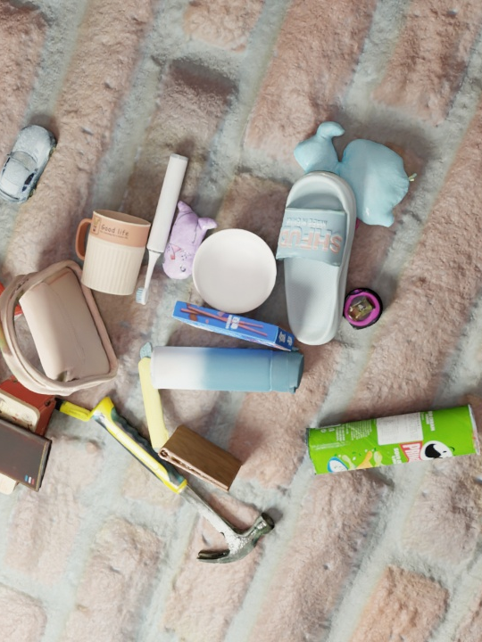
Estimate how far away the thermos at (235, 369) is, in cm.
119.0
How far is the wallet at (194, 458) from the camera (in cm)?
120.0
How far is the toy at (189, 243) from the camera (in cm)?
117.7
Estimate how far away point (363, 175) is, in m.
1.094
